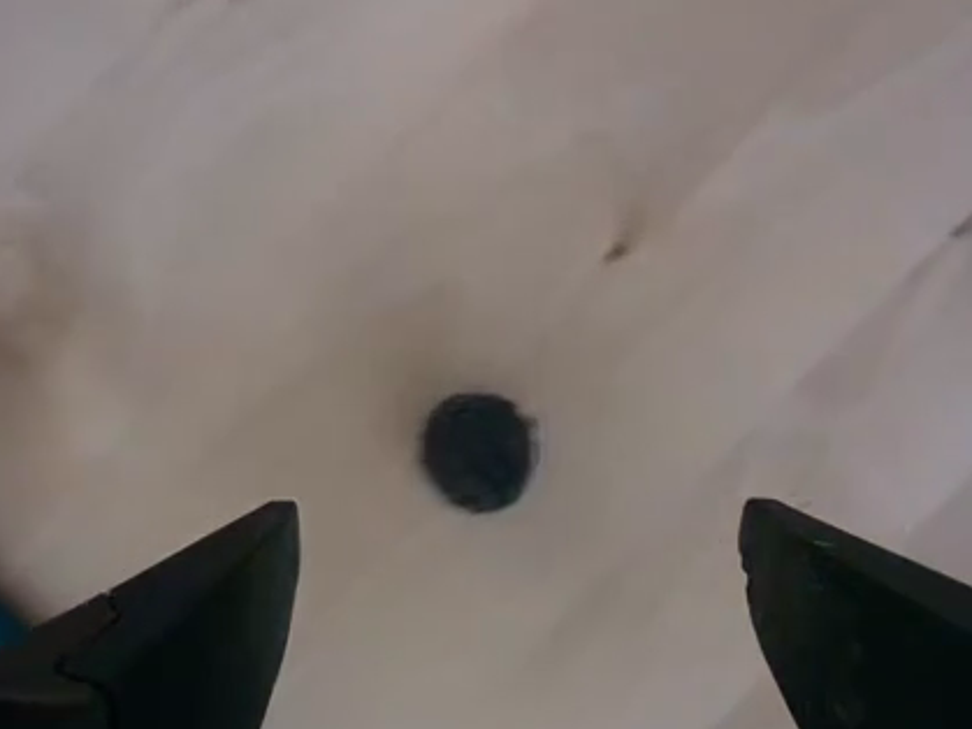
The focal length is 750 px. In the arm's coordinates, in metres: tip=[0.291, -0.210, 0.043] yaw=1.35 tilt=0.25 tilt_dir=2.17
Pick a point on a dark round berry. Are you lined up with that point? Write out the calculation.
Dark round berry: pixel (479, 449)
Where the gripper would land: (452, 472)
Error right in the image ~ 0.005 m
Error up in the image ~ 0.003 m
Image right, in the arm's axes = (cos(yaw), sin(yaw)) = (cos(1.35), sin(1.35)) = (0.219, 0.976)
Image up, in the arm's axes = (-sin(yaw), cos(yaw)) = (-0.976, 0.219)
Move = error right * image right + error up * image up = 0.005 * (0.219, 0.976) + 0.003 * (-0.976, 0.219) = (-0.002, 0.006) m
Goal = tip + move = (0.291, -0.210) + (-0.002, 0.006) = (0.289, -0.204) m
Length of the move = sqrt((-0.002)**2 + 0.006**2) = 0.006 m
Lined up (within 0.02 m)? 0.006 < 0.02, so yes
